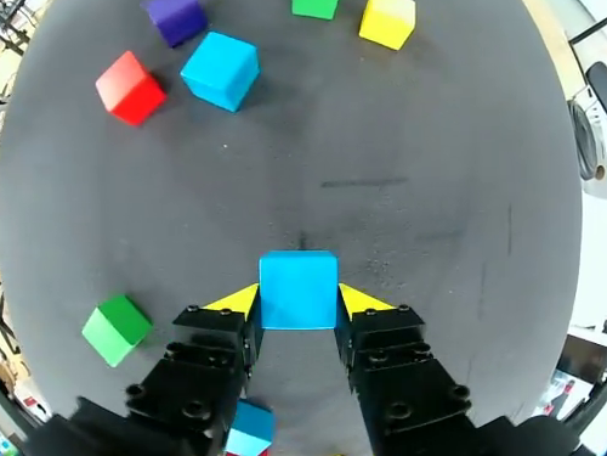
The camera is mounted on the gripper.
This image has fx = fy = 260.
The yellow cube at pixel (386, 17) sits 0.111 m from the camera.
Point (352, 119) is at a depth of 0.140 m.
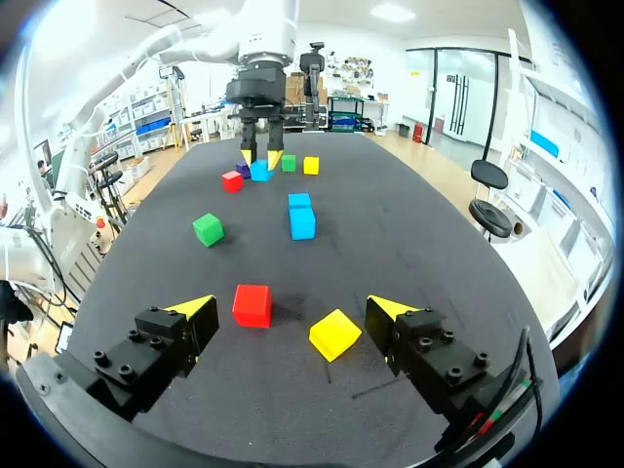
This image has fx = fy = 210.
The red cube at pixel (253, 304) sits 0.166 m from the camera.
The yellow cube at pixel (335, 335) is at a depth of 0.143 m.
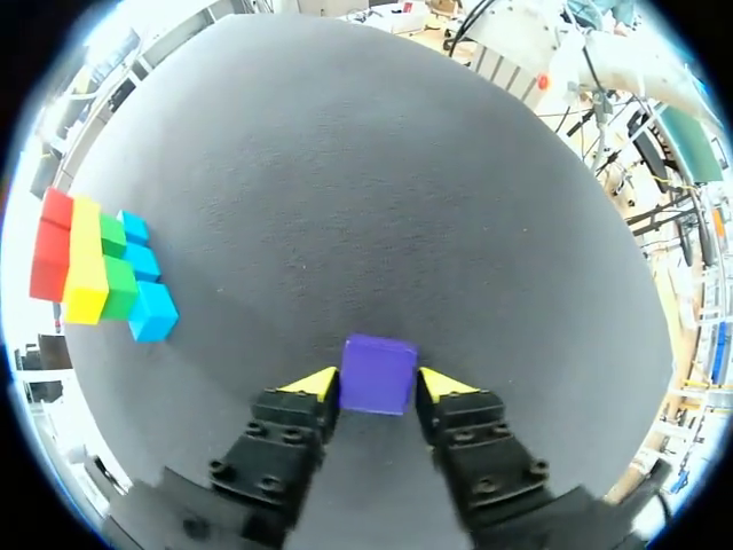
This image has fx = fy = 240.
Point (293, 392) sits 0.084 m from the camera.
The purple cube at pixel (378, 371) is at a depth of 0.094 m.
